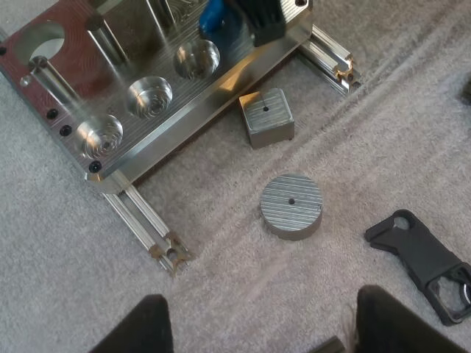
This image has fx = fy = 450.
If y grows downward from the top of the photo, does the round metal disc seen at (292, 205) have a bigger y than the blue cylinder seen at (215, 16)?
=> yes
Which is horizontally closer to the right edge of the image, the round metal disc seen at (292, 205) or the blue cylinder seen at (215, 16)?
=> the round metal disc
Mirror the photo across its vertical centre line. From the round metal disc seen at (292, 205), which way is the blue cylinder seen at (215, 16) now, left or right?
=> right
